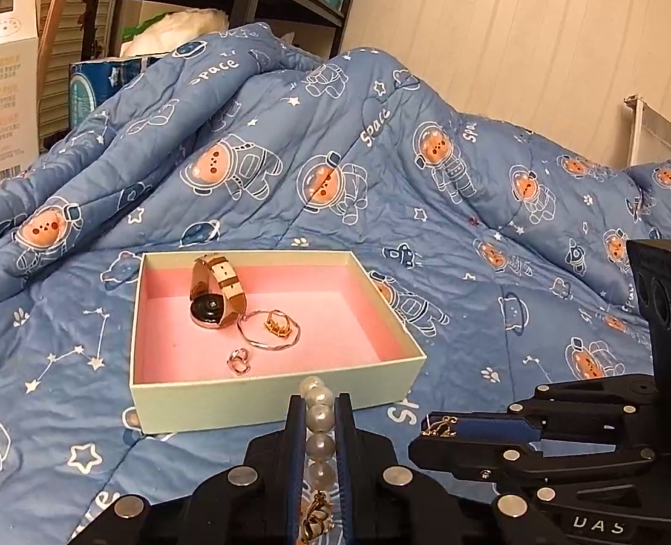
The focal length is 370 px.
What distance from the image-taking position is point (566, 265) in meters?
0.572

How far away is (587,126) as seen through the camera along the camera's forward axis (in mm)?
1139

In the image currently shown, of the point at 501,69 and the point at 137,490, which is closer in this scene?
the point at 137,490

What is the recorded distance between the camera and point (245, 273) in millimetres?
336

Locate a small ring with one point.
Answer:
[240,362]

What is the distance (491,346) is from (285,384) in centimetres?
25.1

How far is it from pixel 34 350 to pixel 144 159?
0.747ft

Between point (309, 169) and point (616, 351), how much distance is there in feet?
1.594

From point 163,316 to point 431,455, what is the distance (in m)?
0.247

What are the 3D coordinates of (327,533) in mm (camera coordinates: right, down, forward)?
(-3, 149, 175)

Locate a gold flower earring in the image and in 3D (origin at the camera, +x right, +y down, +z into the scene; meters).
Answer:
[440,426], at (0.051, 0.073, 0.163)

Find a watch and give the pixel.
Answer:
(215, 296)

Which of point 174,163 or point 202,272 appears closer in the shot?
point 202,272

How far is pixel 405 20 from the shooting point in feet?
3.828

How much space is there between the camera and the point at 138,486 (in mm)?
164

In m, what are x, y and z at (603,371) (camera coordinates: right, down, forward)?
(0.350, 0.118, 0.377)

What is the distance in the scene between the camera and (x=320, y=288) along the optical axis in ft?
1.237

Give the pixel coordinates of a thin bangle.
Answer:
(270,330)

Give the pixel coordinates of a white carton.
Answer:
(6, 108)

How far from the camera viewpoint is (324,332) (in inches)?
13.02

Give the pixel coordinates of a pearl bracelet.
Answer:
(320, 435)

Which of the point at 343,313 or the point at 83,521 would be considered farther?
the point at 343,313

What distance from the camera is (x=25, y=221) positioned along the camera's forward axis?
268 millimetres
